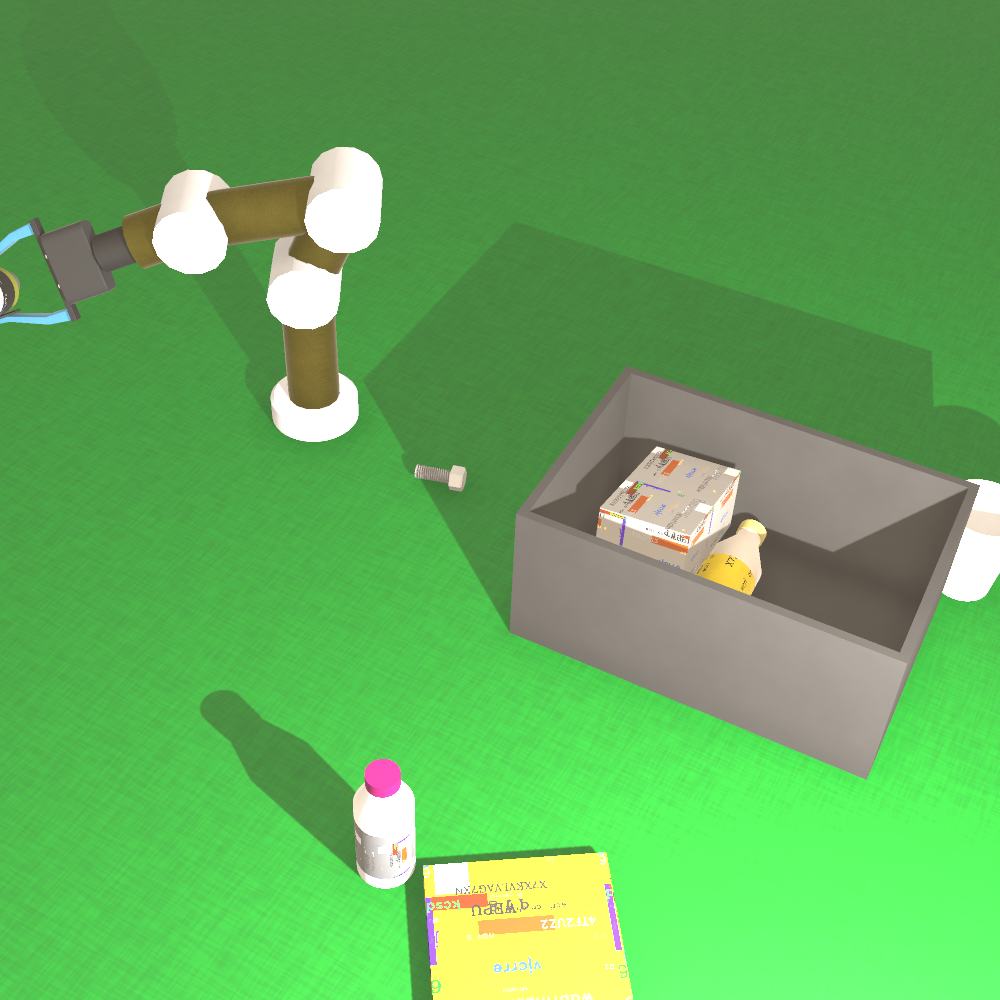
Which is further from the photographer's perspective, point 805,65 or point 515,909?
point 805,65

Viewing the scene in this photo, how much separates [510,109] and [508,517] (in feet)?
3.04

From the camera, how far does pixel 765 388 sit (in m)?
1.78

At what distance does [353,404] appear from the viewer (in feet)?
5.54

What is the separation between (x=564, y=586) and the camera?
139.6cm

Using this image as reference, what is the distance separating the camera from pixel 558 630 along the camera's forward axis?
4.729 ft

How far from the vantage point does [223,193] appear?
152.1 centimetres

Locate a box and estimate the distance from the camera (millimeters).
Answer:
(671, 508), 1430 millimeters

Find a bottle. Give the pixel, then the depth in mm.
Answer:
(384, 826), 1197 mm

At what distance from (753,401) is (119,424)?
2.505 ft

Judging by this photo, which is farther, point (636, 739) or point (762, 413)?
point (762, 413)

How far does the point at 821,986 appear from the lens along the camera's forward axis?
3.959 ft

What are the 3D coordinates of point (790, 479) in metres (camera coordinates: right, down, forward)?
(0.305, -0.022, 1.511)

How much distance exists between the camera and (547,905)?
4.034ft

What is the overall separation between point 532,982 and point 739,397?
834 mm

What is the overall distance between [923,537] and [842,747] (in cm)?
25.7

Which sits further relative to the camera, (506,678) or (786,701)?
(506,678)

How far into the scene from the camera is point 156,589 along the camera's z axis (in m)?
1.51

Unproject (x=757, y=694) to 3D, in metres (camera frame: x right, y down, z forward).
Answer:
(0.243, 0.184, 1.360)
